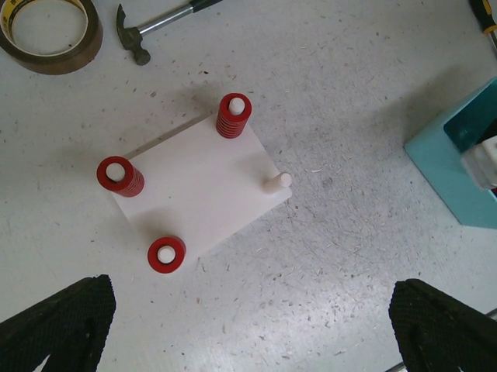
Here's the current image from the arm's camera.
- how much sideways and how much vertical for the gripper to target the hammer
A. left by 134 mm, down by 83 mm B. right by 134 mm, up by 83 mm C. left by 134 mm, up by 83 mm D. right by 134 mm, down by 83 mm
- C
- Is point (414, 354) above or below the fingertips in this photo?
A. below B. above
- A
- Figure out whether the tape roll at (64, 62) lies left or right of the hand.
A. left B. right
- A
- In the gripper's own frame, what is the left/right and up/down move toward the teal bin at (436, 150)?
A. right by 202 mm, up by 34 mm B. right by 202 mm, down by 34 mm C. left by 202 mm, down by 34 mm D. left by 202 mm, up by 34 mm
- B
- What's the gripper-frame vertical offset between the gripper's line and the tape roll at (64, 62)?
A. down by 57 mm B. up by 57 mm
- B
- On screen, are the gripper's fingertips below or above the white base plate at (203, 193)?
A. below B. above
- A
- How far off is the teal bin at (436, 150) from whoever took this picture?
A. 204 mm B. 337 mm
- B
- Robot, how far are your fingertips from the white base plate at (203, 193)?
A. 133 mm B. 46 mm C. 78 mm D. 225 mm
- D
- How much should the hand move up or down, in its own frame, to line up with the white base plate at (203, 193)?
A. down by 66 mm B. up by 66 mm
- A
